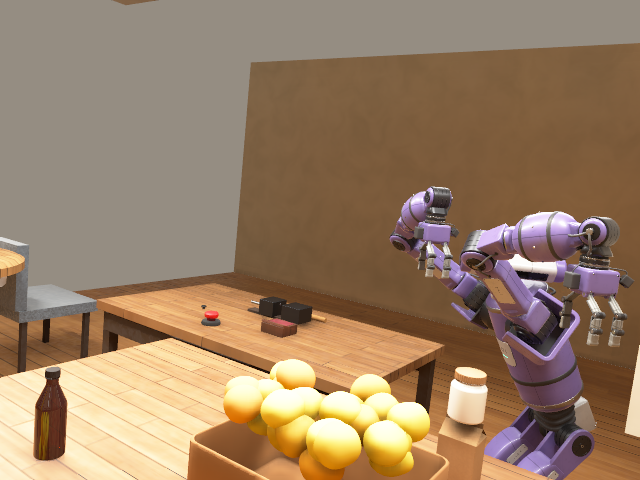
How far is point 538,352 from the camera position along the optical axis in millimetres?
1637

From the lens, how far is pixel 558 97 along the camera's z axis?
18.943ft

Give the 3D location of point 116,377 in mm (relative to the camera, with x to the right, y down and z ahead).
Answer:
(-697, 471, 1873)

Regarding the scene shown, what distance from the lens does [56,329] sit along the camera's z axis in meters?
4.951

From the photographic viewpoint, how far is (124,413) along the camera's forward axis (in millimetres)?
1615

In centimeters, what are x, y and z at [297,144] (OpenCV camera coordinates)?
(-31.9, -135.5, 775.8)

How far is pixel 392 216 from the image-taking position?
6942 mm

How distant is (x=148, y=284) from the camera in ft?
23.326

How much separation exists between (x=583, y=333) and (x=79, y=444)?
549.1 cm

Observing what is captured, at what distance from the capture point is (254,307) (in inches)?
124.48

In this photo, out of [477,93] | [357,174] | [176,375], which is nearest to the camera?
[176,375]

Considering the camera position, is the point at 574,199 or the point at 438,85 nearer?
the point at 574,199

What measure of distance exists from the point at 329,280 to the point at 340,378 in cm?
532.0

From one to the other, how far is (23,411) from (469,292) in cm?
151.8

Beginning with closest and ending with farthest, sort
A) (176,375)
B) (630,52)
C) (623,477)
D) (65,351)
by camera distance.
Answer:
(176,375), (623,477), (65,351), (630,52)

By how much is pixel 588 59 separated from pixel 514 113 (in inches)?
34.29

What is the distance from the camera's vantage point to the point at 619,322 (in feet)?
3.941

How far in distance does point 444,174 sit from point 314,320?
397.6cm

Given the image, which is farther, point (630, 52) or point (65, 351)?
point (630, 52)

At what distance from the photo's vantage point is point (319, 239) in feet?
24.939

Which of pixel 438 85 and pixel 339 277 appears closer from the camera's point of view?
pixel 438 85

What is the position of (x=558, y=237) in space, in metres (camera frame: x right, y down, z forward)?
(0.558, -0.006, 1.280)

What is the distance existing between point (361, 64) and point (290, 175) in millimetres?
1820
